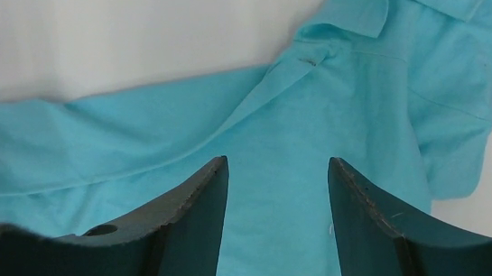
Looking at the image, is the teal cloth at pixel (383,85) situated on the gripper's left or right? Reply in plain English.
Horizontally, the teal cloth at pixel (383,85) is offset from the gripper to the right.
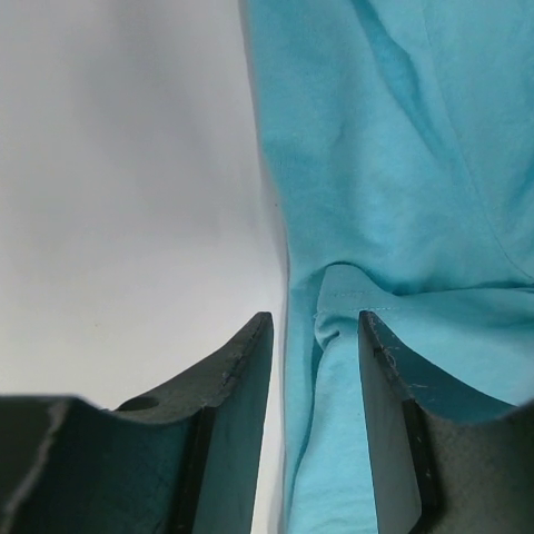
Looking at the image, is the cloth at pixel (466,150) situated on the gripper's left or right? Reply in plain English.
Horizontally, the cloth at pixel (466,150) is offset from the gripper to the right.
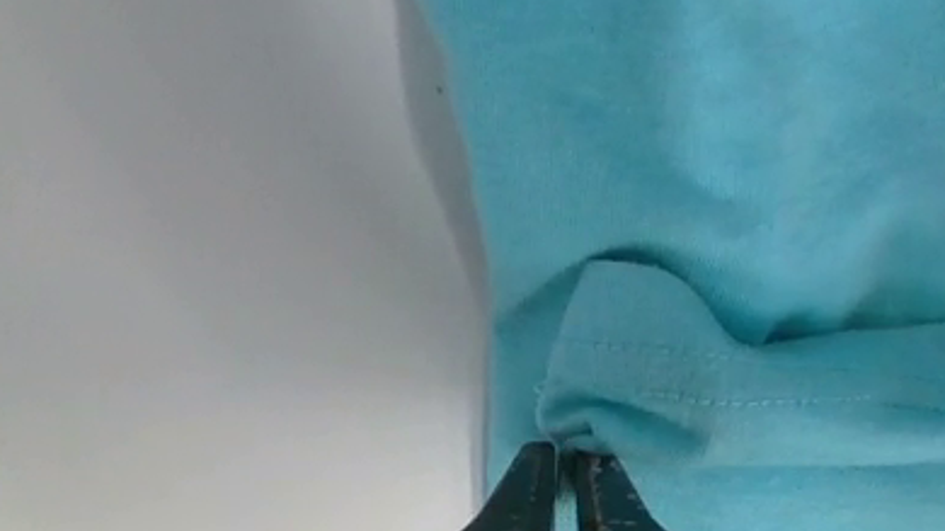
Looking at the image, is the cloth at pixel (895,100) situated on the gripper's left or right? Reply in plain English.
Horizontally, the cloth at pixel (895,100) is offset from the gripper to the right.
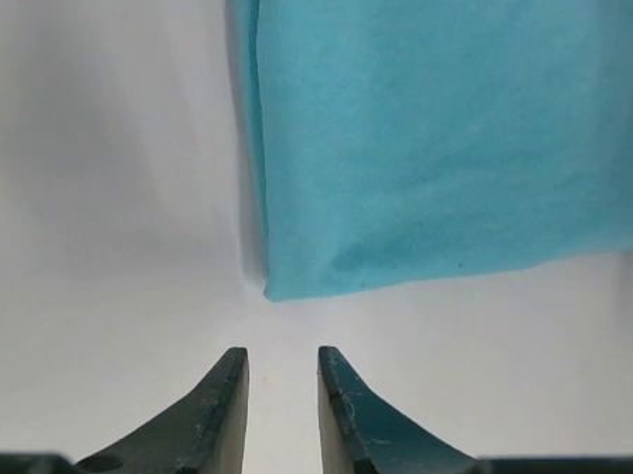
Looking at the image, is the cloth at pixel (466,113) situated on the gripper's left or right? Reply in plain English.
Horizontally, the cloth at pixel (466,113) is offset from the gripper to the right.
